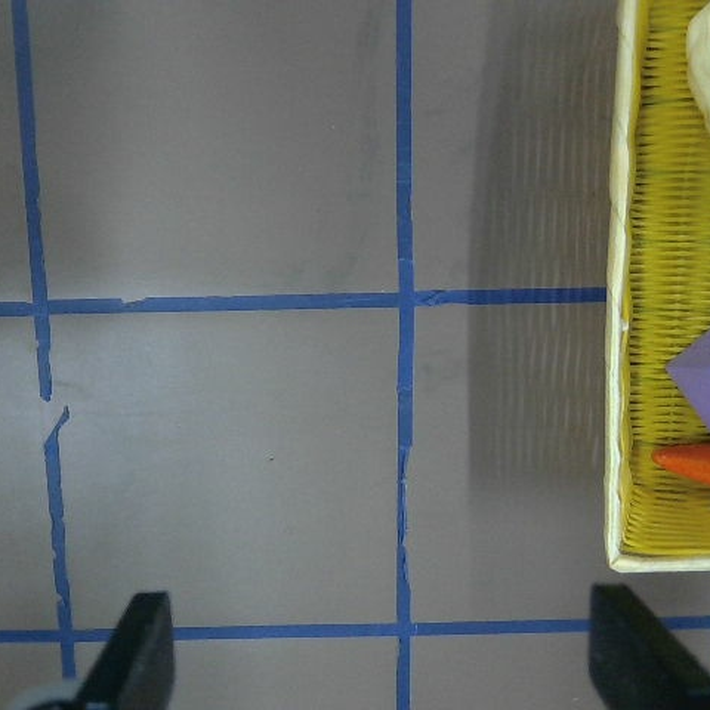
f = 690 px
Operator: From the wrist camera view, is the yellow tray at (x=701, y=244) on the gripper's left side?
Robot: no
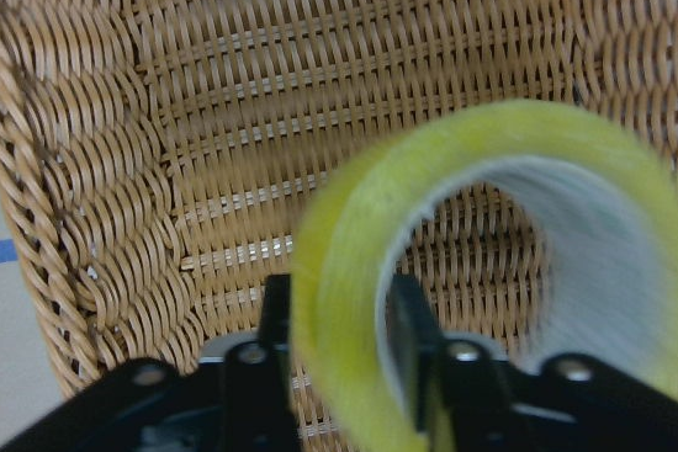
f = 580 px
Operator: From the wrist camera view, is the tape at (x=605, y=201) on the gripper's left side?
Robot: no
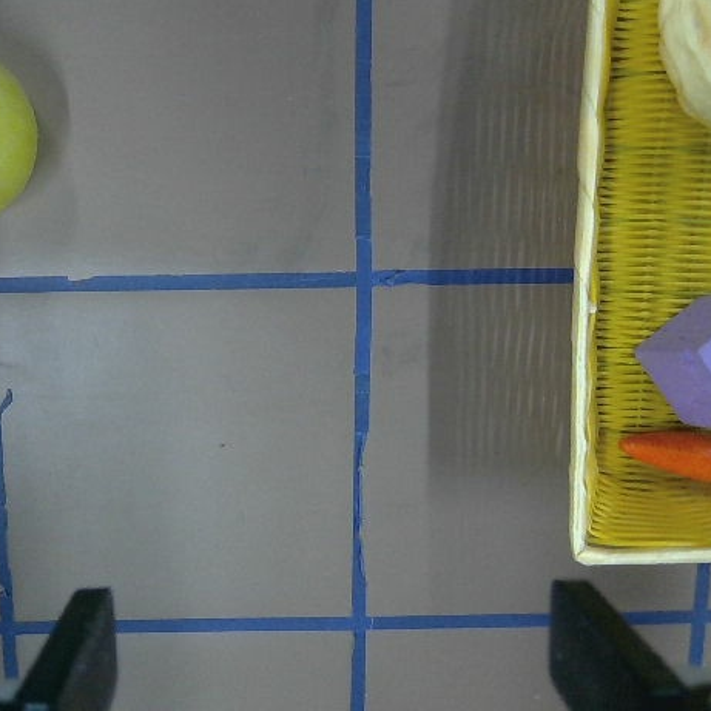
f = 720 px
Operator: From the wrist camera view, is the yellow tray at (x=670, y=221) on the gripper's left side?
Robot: no
